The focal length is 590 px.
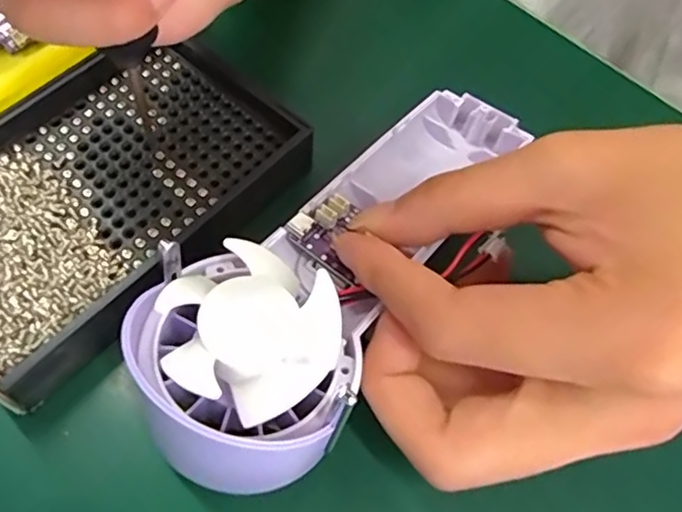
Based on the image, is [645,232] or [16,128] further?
[16,128]

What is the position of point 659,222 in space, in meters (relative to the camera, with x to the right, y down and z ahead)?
(0.072, -0.008, 0.147)

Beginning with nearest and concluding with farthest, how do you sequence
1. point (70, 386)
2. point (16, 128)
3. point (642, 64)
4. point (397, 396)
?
1. point (397, 396)
2. point (70, 386)
3. point (16, 128)
4. point (642, 64)

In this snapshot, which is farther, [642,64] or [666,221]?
[642,64]

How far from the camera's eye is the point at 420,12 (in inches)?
13.95

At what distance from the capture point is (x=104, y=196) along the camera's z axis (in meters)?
0.205

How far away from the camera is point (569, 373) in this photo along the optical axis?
0.142 meters

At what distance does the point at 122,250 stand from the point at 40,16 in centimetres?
8.1

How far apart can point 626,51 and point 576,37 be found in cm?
3.5

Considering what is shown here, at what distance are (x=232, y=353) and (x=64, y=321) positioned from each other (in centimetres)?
6.8

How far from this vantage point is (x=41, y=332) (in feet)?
0.572

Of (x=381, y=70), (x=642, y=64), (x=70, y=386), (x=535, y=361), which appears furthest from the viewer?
(x=381, y=70)

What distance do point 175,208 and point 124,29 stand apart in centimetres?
7.2

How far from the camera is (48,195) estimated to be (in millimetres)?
200

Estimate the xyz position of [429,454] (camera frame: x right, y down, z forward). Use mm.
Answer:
(21, 50, 154)

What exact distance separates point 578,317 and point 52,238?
162mm

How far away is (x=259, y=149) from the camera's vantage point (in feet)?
0.730

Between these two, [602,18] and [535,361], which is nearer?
[535,361]

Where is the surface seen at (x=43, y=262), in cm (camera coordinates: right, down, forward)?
(-10.1, 0.2, 18.7)

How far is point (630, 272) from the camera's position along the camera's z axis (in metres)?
0.140

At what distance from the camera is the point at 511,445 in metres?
0.151

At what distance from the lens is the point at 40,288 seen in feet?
0.595

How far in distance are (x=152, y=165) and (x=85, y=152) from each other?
0.027 metres
